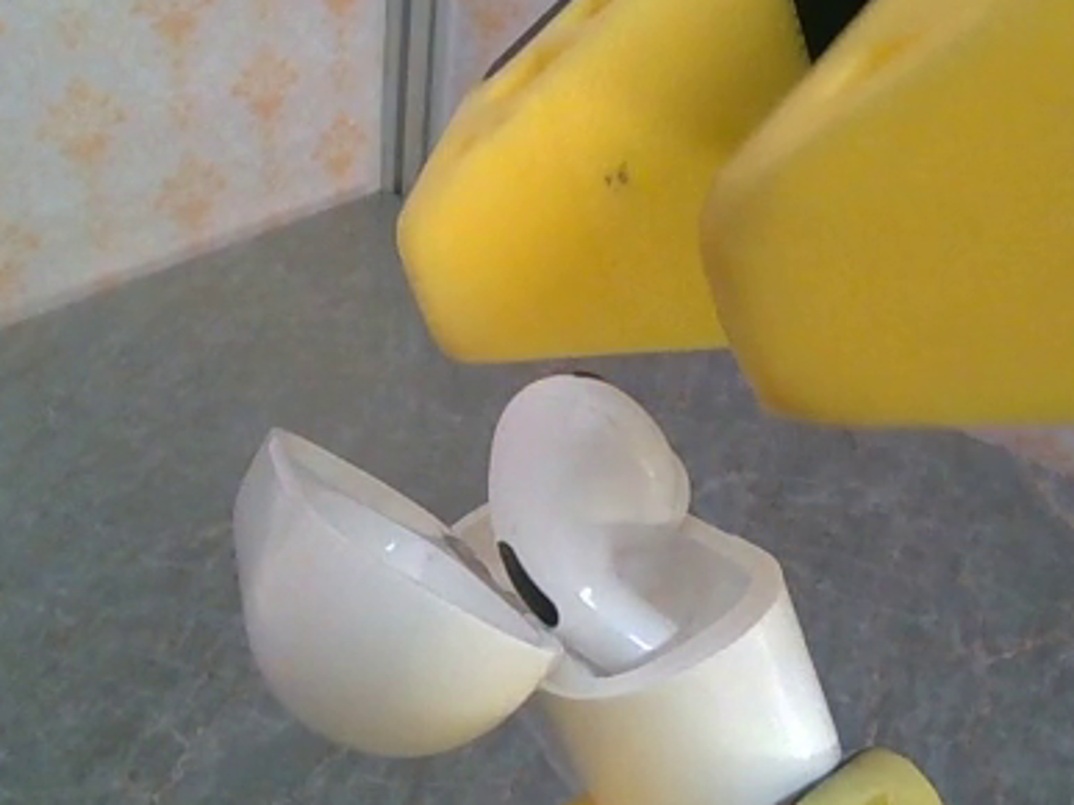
If this camera image were flipped horizontally once, which side of the white earbud at pixel (589, 478) would the lid at pixel (387, 637) be on: left or right? Format: JSON
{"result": "right"}
Drawing a vertical divider line midway between the lid at pixel (387, 637) and the white earbud at pixel (589, 478), which side of it is the lid at pixel (387, 637) on, left or right? Format: JSON
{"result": "left"}
